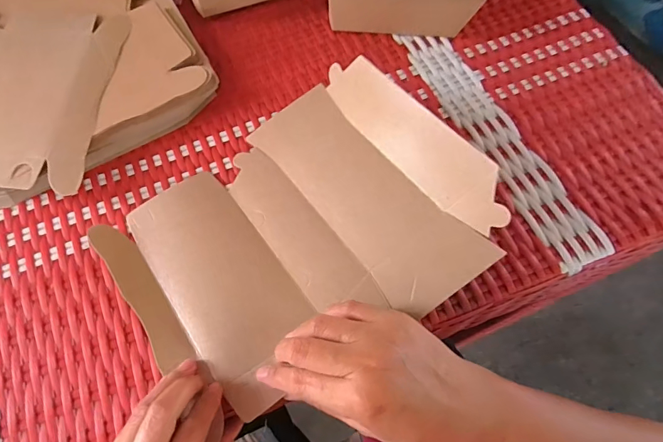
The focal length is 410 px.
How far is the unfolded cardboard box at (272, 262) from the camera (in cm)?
30.2
